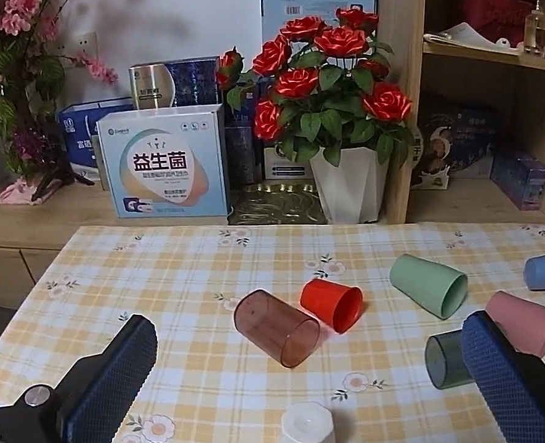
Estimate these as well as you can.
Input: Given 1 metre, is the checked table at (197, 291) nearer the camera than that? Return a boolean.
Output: true
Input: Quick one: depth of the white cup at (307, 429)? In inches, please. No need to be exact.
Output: about 12 inches
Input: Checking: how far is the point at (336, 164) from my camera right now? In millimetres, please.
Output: about 614 millimetres
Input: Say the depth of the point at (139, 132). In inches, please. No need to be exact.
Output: about 30 inches
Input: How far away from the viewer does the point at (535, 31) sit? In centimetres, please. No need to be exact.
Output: about 58 centimetres
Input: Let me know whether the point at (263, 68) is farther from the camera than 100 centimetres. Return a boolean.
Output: false
